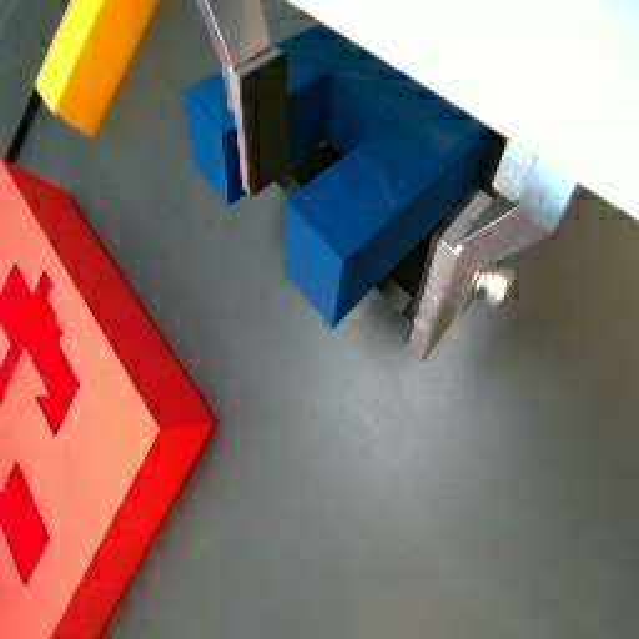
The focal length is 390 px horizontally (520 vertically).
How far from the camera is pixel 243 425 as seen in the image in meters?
0.254

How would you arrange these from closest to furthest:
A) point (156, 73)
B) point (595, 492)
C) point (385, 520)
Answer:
point (595, 492) → point (385, 520) → point (156, 73)

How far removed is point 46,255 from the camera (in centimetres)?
26.8

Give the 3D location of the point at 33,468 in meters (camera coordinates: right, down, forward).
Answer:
(-0.183, 0.072, 0.254)

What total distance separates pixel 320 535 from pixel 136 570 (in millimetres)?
147

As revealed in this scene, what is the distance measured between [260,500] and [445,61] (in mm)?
217

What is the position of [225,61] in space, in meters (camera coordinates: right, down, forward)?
(-0.032, -0.072, 0.143)

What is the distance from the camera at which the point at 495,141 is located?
7.26 inches

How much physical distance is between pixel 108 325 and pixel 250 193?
0.446 feet

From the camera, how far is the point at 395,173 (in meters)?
0.158

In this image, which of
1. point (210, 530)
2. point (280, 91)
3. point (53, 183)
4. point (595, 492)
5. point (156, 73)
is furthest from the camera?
point (53, 183)

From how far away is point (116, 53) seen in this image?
0.320 metres

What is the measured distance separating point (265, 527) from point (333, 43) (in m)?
0.212

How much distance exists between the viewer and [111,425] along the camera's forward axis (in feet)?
0.751

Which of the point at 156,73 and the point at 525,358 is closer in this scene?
the point at 525,358

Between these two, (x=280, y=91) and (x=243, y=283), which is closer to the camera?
(x=280, y=91)

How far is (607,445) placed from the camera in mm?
176

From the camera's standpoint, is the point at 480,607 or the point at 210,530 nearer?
the point at 480,607

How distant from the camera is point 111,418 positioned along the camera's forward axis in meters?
0.230

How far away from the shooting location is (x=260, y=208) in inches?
10.38

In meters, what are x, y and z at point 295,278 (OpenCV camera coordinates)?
(-0.007, -0.014, 0.163)

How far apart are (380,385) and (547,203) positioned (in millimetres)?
142

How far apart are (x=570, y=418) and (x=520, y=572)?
0.060 metres
